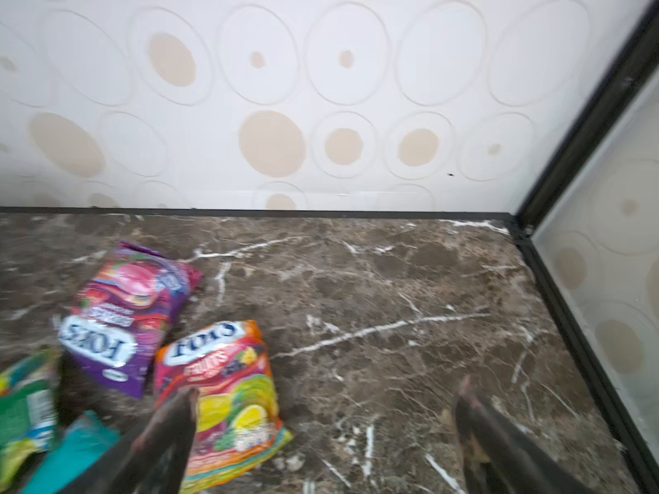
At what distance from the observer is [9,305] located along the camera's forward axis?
1.191ft

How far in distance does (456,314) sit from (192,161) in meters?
0.453

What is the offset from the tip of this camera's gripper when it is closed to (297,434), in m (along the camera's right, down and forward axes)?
(-0.030, 0.122, 0.178)

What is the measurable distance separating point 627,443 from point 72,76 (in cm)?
76.3

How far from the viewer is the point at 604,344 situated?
14.34 inches

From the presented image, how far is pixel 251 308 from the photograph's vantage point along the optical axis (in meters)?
0.360

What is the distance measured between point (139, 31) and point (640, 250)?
0.635 meters

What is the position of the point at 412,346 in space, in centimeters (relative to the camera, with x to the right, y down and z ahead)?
(9.6, 10.9, 32.8)

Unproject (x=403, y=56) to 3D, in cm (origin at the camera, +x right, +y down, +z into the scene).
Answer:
(8.9, -21.6, 33.7)

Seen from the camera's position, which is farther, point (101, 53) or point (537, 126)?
point (537, 126)

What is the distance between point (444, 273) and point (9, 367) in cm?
55.0

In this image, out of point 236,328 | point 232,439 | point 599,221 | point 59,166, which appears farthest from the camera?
point 59,166

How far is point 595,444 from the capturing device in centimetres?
27.0

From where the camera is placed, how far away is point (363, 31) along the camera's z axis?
320mm

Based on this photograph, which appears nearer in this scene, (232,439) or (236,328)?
(232,439)

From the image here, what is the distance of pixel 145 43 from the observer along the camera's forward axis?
33.4cm

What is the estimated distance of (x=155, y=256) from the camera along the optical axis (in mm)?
359

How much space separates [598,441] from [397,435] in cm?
19.0

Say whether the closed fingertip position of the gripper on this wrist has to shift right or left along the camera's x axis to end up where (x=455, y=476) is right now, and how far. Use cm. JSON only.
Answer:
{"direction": "right", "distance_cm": 11.6}

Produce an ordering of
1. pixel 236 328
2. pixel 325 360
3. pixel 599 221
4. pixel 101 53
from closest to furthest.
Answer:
pixel 236 328 → pixel 325 360 → pixel 101 53 → pixel 599 221

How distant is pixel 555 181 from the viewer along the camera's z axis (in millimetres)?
420

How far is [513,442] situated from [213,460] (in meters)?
0.255

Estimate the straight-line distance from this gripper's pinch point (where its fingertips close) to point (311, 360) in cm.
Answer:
23.3

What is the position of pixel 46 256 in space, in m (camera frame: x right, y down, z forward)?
(-0.439, 0.014, 0.415)

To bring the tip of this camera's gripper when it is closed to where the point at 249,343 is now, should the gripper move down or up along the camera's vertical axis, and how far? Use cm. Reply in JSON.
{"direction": "down", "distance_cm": 4.3}

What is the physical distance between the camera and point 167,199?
50.5cm

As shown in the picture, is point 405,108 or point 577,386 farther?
point 405,108
